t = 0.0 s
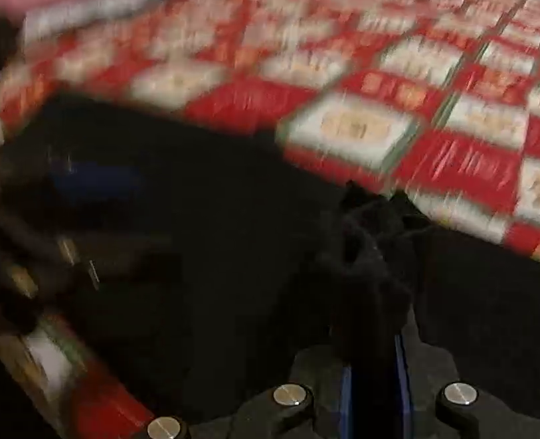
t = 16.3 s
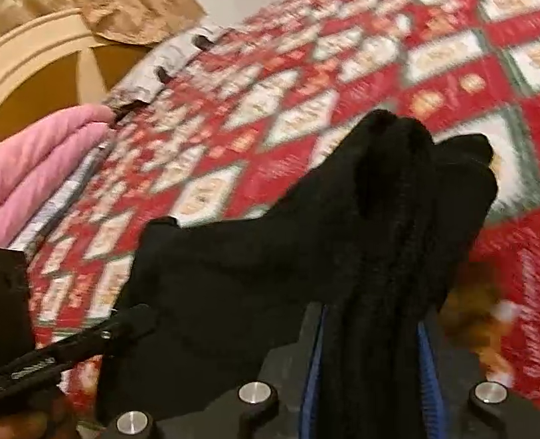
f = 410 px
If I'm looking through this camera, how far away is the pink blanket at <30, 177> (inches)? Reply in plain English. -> The pink blanket at <30, 177> lies at roughly 32.6in from the camera.
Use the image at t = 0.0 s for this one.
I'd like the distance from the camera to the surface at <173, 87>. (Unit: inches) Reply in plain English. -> The scene depth at the surface at <173, 87> is 14.9in.
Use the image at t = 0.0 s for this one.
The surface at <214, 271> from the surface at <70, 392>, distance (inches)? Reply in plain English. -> Taking depth into account, the surface at <214, 271> and the surface at <70, 392> are 4.2in apart.
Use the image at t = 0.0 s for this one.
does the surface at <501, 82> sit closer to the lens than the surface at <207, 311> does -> No
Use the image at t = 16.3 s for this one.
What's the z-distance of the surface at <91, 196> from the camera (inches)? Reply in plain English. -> The distance from the camera to the surface at <91, 196> is 31.0in.
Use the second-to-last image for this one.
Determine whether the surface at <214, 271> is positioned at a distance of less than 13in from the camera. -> Yes
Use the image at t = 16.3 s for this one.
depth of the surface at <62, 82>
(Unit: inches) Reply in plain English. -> The photo places the surface at <62, 82> at a depth of 52.1in.
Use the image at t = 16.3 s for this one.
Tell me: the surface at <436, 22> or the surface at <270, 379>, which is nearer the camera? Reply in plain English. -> Weighing the surface at <436, 22> against the surface at <270, 379> for camera distance, the nearer is the surface at <270, 379>.
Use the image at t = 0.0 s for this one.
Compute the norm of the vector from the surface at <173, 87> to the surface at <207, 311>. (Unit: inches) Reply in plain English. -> The actual distance between the surface at <173, 87> and the surface at <207, 311> is close to 10.4in.
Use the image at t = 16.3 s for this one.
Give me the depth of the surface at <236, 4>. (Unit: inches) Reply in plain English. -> From the lens, the surface at <236, 4> is about 91.4in away.
